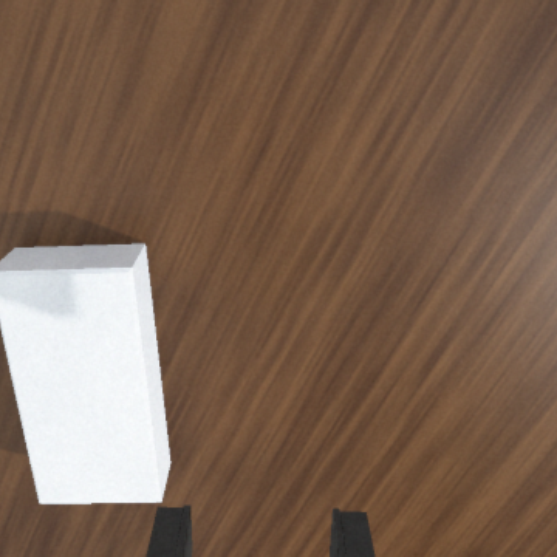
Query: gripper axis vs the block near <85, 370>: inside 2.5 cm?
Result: no
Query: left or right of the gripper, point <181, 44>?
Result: left
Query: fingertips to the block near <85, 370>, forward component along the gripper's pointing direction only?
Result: 6.5 cm
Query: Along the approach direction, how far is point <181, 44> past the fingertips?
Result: 8.8 cm
